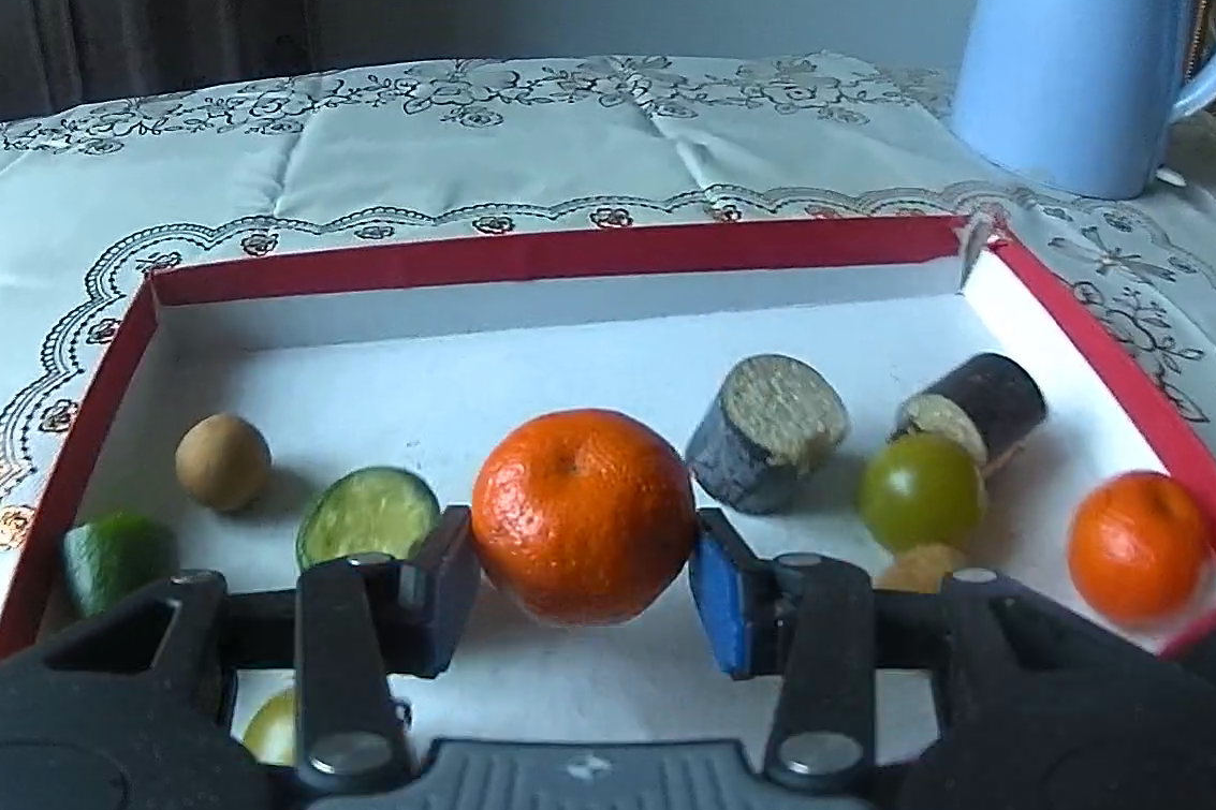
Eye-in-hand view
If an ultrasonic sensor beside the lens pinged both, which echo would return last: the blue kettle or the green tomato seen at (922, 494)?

The blue kettle

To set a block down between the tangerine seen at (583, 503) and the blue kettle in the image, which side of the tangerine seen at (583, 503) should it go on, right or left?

Right

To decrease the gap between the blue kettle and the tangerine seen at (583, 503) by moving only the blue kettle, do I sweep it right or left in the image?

Left

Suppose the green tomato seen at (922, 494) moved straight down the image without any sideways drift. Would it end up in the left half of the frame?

No

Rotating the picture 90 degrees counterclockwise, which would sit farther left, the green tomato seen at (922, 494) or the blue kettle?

The blue kettle

